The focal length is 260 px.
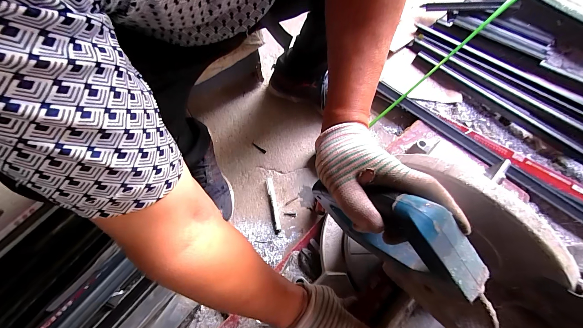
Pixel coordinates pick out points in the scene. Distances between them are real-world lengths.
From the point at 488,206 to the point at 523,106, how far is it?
0.65 m

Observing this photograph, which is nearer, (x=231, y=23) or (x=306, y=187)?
(x=231, y=23)

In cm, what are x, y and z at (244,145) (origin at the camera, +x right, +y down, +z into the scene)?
(-12.8, -5.2, 71.8)

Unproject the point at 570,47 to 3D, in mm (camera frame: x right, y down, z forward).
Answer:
(814, -340, 766)

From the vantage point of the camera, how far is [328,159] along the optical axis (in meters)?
0.28

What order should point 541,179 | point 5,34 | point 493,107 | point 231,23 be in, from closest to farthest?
point 5,34
point 231,23
point 541,179
point 493,107

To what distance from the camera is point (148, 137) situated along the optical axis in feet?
0.61

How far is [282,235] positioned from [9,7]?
1.884 feet

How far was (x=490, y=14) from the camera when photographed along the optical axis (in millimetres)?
768

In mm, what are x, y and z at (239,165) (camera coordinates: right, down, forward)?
(-139, 4, 695)

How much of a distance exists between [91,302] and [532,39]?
1.27 m

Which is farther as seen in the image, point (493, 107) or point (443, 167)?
point (493, 107)

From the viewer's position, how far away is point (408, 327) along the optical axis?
46.2 cm

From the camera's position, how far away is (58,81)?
0.448ft

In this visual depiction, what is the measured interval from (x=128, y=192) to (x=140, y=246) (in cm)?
5.9

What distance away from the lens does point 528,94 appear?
71.7 centimetres

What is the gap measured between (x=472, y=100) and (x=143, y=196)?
84.9cm

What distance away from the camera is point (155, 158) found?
0.628ft

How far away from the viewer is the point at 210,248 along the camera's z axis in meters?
0.26

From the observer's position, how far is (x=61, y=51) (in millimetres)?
134

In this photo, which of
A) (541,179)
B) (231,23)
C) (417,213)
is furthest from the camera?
(541,179)

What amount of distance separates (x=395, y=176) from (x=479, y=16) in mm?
834
